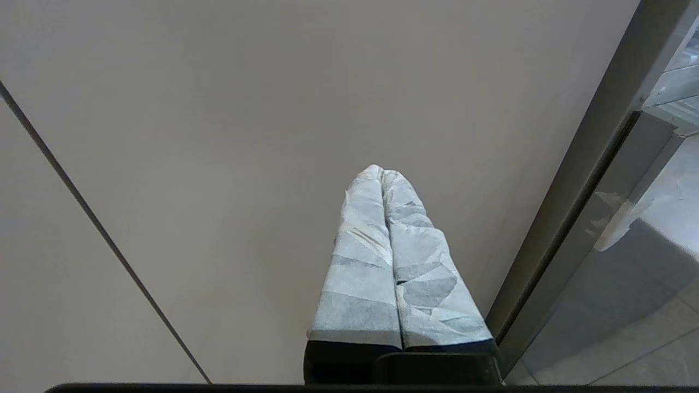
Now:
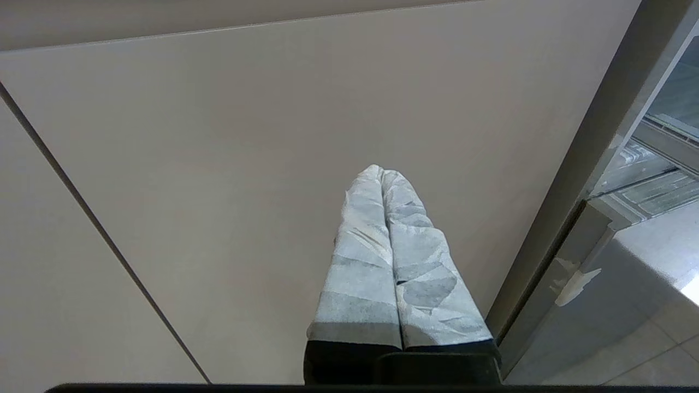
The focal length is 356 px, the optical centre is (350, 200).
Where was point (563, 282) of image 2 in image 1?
[605, 221]
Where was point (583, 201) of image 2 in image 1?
[635, 113]
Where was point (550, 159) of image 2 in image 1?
[601, 50]
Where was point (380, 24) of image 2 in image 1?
out of view
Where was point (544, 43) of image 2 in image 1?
out of view
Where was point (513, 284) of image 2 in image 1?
[538, 236]
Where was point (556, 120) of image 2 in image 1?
out of view
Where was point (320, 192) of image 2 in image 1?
[316, 49]
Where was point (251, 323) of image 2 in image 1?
[230, 258]
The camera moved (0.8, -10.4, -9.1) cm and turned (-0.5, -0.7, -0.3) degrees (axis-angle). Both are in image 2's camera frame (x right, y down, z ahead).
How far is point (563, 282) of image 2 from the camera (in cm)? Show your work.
In image 1: (605, 221)
Lens distortion: small
With the camera's turn undone = (605, 221) rotated by (0.5, 0.7, 0.3) degrees = (611, 219)
Disparity in y = 219 - 282 = -63 px
Pixels from centre = 219 - 200 = 19 px
Depth = (focal length * move down - pixels from centre * move ahead) / disparity = (356 * (-10.4) - 19 * (-9.1)) / (-63) = (-3702.4 - (-172.9)) / (-63) = -3529.5 / (-63) = 56.0 cm
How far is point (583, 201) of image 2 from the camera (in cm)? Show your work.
In image 1: (635, 113)
Lens distortion: small
With the camera's turn undone = (635, 113) rotated by (0.5, 0.7, 0.3) degrees = (643, 110)
Disparity in y = 110 - 201 = -91 px
Pixels from centre = 110 - 200 = -90 px
Depth = (focal length * move down - pixels from centre * move ahead) / disparity = (356 * (-10.4) - (-90) * (-9.1)) / (-91) = (-3702.4 - 819) / (-91) = -4521.4 / (-91) = 49.7 cm
